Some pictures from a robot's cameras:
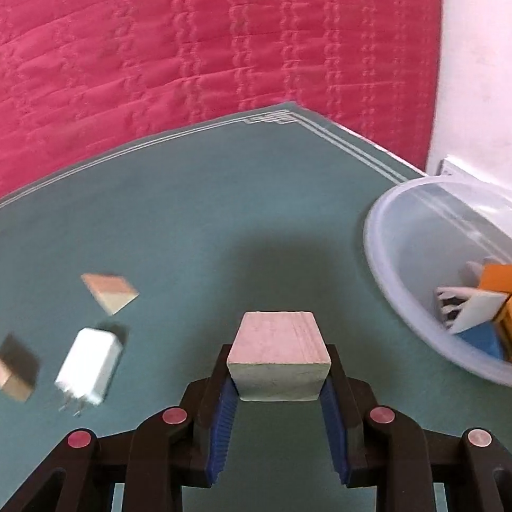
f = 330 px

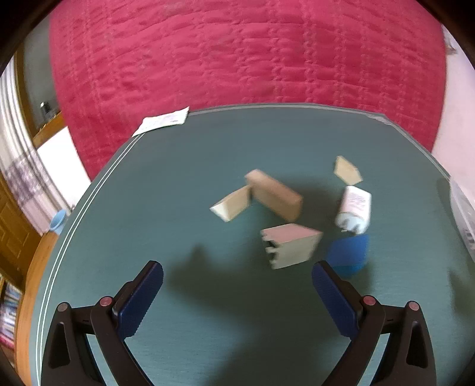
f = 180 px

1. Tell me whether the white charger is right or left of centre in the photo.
right
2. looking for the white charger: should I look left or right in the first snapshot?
left
